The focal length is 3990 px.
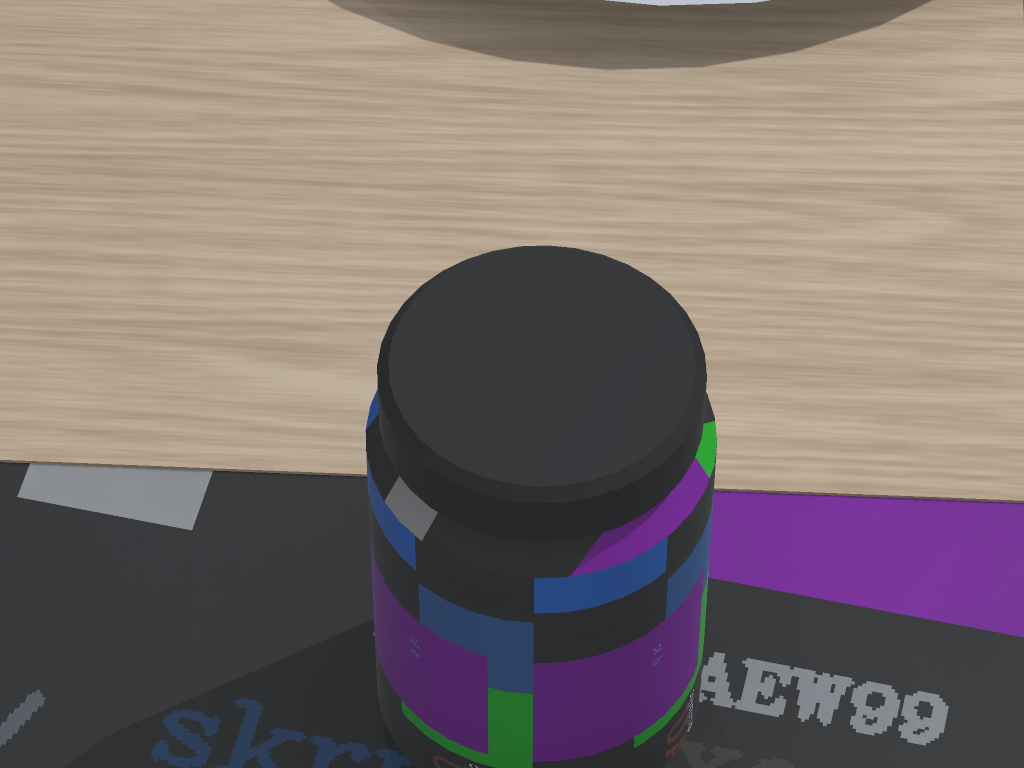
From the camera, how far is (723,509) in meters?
0.786

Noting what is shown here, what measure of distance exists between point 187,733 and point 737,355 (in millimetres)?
141

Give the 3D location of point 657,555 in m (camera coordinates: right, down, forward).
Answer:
(0.025, 0.029, 0.684)

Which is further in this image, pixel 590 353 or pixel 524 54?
pixel 524 54

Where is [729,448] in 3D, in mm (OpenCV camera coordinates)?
(43, 13, 795)

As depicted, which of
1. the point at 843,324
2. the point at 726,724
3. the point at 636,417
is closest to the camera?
the point at 636,417

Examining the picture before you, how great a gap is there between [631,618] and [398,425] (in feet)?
0.184

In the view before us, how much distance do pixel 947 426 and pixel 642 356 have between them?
135 millimetres

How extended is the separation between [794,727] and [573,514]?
0.106 metres

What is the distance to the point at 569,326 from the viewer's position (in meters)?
0.685

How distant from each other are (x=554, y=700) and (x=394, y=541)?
4.2 cm

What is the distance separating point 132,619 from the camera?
2.526ft

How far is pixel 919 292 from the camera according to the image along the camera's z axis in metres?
0.820

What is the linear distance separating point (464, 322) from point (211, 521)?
117 millimetres

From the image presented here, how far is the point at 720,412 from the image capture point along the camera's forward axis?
801 millimetres

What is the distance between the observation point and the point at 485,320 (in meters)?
0.686

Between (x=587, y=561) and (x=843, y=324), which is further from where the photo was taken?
(x=843, y=324)

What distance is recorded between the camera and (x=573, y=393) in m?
0.676

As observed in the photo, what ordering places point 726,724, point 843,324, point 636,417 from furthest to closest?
point 843,324 → point 726,724 → point 636,417

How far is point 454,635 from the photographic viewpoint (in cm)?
69.7

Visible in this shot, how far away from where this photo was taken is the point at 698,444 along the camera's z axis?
684 mm

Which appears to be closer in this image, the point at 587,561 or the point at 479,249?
the point at 587,561

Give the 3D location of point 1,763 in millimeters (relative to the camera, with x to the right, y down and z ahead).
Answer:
(-96, 71, 749)
